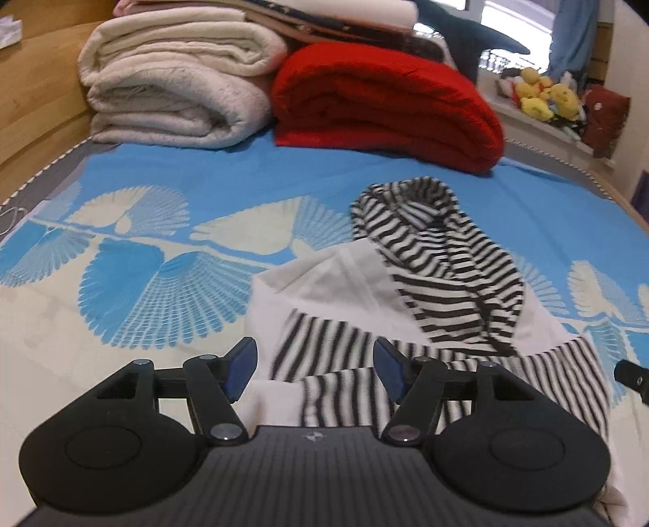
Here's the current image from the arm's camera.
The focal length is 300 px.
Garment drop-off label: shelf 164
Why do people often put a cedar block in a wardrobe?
Its scent helps keep moths away from clothes.
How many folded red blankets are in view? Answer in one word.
One
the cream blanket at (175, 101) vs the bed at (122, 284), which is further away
The cream blanket is the more distant one.
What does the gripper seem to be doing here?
It seems to be folding or handling a piece of clothing on the bed.
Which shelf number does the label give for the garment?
The label gives shelf 164.
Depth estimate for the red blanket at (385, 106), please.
I'd estimate 55.3 centimeters.
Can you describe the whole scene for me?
A black gripper with two pairs of blue-tipped fingers reaches over a bed with a blue and cream patterned sheet. A black and white striped garment lies on the bed, with folded bedding behind it. Plush toys sit near a window in the background.
